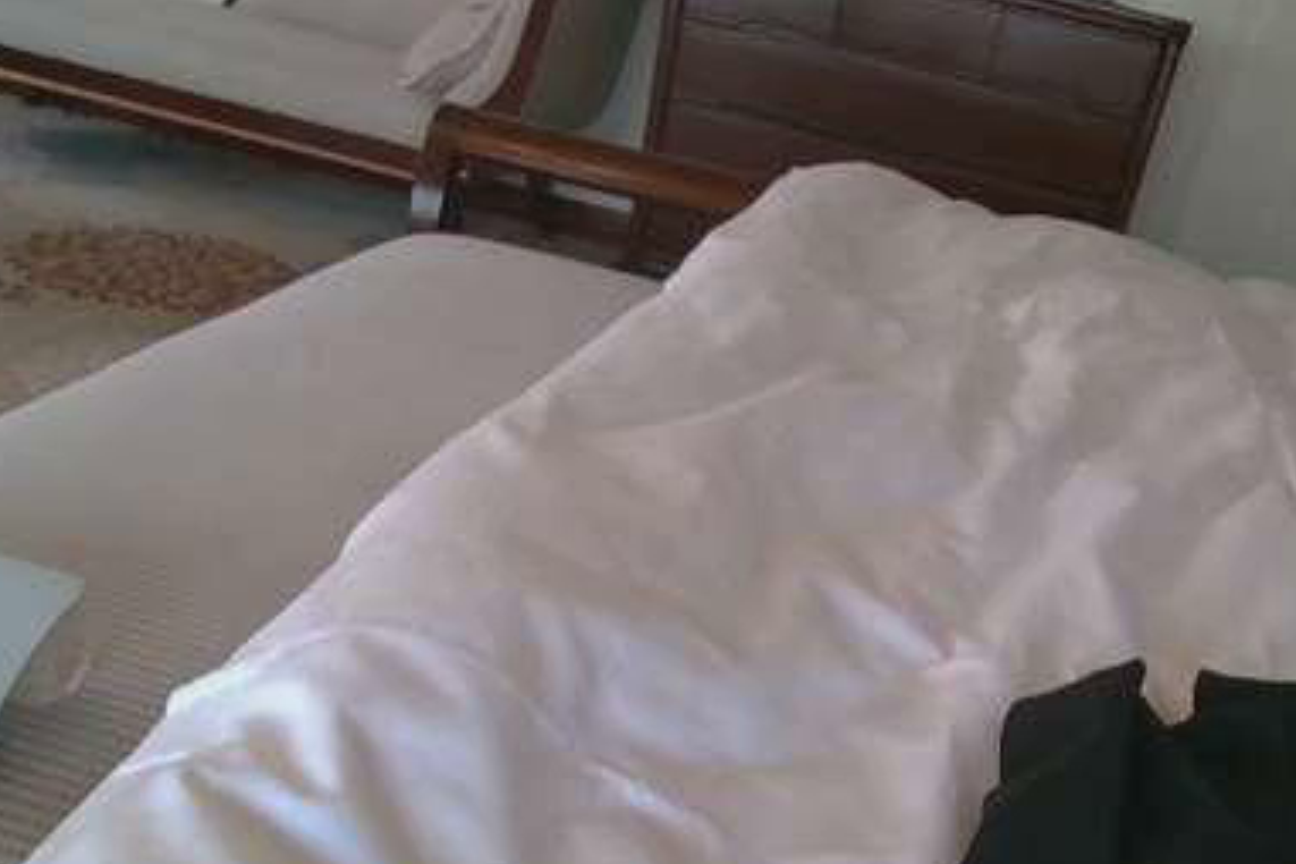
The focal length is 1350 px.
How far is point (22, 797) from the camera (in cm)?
63.9
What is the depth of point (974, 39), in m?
2.935
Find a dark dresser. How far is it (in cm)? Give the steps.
Location: (818, 45)
Endpoints: (666, 32), (1160, 111)
Size in the image = √((1160 − 666)² + (111 − 32)²) = 500 px
Real size ≈ 111.8 cm
Depth = focal length × real size ÷ size in the image = 1350 × 111.8 ÷ 500 = 301.9 cm
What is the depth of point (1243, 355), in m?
1.189
